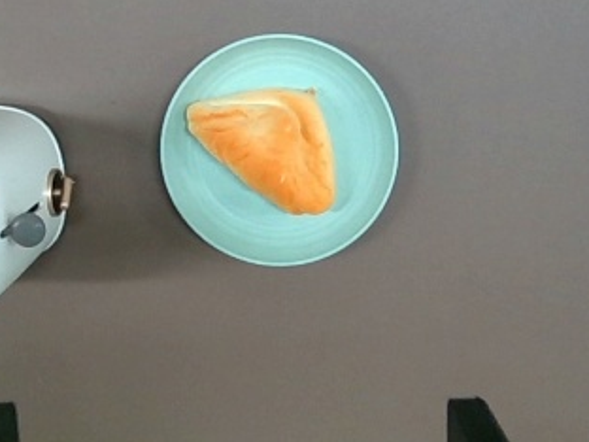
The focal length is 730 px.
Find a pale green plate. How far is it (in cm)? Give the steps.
Pixel: (221, 208)
Edges: (161, 150), (397, 150)
Size in pixels = 397 - 161 = 236 px
Actual size ≈ 20.0 cm
Distance from the camera = focal length · actual size / size in pixels = 730 · 20.0 / 236 = 61.9 cm
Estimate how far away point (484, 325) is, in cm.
67.1
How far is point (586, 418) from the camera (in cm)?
69.1
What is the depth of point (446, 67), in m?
0.620
